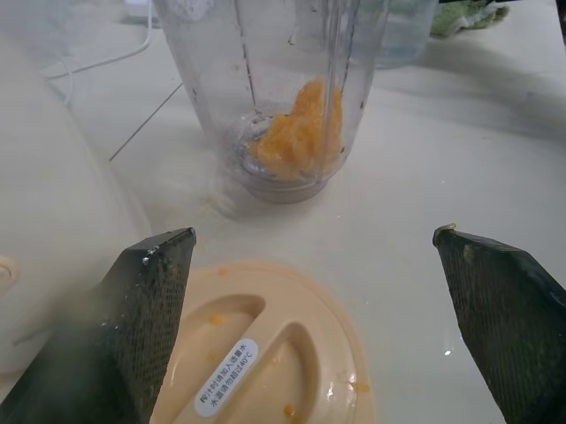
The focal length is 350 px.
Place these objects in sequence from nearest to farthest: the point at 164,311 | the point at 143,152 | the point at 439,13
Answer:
the point at 164,311 → the point at 143,152 → the point at 439,13

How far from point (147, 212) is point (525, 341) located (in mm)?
249

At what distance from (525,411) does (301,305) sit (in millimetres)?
133

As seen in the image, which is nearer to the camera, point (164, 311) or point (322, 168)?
point (164, 311)

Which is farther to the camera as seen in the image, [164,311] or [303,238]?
[303,238]

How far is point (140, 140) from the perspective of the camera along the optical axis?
0.32 metres

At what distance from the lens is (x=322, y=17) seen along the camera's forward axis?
14.3 cm

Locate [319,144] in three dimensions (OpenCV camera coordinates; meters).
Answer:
(0.023, -0.043, 0.214)

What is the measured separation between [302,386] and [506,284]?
12.4cm

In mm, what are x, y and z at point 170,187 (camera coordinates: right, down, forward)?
(-89, -21, 278)

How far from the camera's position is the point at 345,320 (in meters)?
0.19

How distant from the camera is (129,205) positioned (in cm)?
23.2

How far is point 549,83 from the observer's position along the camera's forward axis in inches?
13.57

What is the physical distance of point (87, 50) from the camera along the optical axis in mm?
423

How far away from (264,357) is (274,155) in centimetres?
11.5

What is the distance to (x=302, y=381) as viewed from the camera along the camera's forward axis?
16.8 cm

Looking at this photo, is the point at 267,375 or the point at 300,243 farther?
the point at 300,243

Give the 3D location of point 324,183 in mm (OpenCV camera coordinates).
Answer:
(32, -23, 261)

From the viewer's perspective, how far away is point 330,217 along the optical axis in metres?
0.25

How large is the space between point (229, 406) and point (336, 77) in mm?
168

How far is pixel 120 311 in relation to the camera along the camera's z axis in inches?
2.32

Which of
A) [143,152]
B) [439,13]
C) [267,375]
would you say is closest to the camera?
[267,375]

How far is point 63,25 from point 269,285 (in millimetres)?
466
